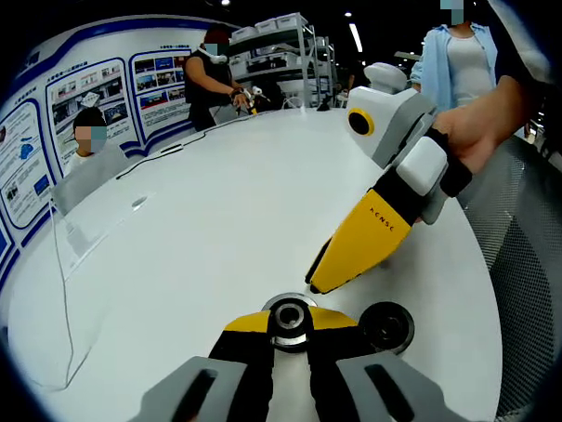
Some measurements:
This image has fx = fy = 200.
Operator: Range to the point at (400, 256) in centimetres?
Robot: About 16.7cm.
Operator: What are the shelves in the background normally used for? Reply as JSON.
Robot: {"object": "shelves", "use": "storing things"}
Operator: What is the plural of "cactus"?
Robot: Cacti or cactuses
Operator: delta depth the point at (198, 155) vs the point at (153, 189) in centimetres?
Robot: About 17.3cm.
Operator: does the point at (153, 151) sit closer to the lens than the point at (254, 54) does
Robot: Yes.
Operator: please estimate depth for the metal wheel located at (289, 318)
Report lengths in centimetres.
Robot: About 11.7cm.
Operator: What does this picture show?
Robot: A gripper with yellow-tipped fingers holds a round metal part over a white table, while a hand holds another yellow and white device nearby and people stand or sit in the background.
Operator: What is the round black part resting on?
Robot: The round black part is resting on the white table.
